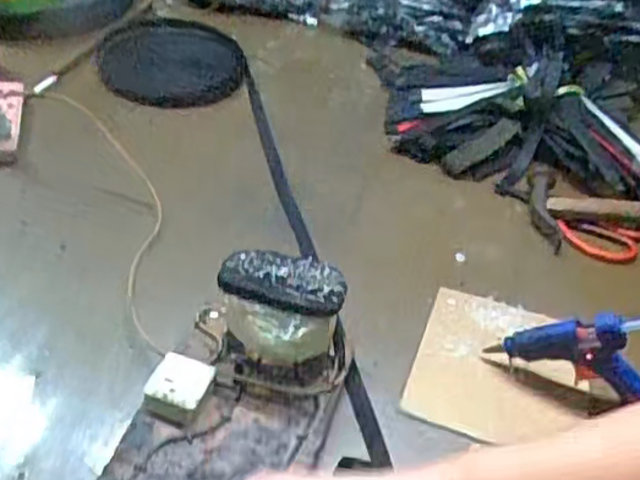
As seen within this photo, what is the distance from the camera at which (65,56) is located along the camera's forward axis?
962mm

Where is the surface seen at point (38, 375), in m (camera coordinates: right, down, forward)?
(-0.248, 0.119, 0.632)

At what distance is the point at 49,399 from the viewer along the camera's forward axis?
610 millimetres

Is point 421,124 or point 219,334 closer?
point 219,334

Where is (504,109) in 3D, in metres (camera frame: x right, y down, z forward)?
(0.237, -0.168, 0.949)

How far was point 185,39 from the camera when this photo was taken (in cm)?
104.5

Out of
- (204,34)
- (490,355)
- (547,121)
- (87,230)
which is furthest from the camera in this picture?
(204,34)

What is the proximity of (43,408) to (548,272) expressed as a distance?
22.44 inches

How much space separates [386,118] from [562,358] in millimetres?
440

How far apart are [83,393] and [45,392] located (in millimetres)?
32

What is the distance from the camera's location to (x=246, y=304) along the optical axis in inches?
22.72

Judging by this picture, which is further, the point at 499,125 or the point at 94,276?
the point at 499,125

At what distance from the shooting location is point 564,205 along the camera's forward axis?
2.842ft

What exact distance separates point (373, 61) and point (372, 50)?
0.03 m

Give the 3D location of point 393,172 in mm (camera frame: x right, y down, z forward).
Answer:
(93, -86, 929)

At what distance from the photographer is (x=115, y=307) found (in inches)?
27.50

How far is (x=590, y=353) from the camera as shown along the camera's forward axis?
634 millimetres

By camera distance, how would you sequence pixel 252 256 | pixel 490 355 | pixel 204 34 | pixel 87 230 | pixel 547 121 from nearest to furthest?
pixel 252 256
pixel 490 355
pixel 87 230
pixel 547 121
pixel 204 34

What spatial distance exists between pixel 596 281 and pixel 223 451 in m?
0.53

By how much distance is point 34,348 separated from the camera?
2.135 ft

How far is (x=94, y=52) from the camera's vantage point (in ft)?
3.17

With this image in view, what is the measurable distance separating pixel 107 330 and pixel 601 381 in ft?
1.50
